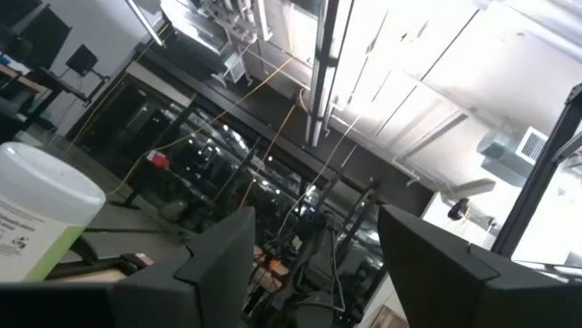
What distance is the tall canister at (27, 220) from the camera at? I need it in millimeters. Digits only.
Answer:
279
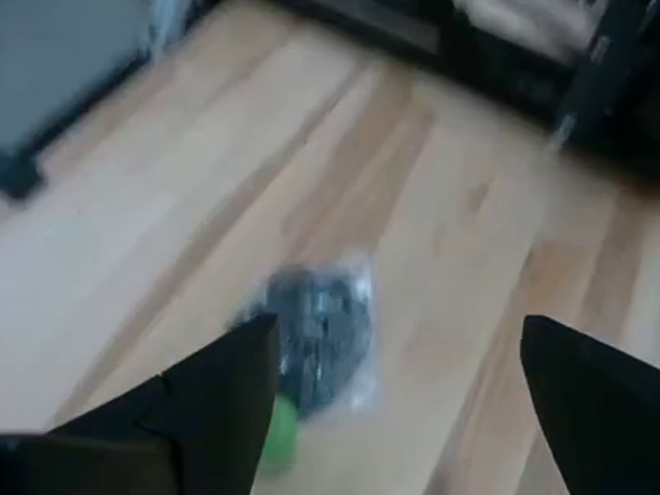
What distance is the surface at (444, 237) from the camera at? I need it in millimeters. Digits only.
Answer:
348
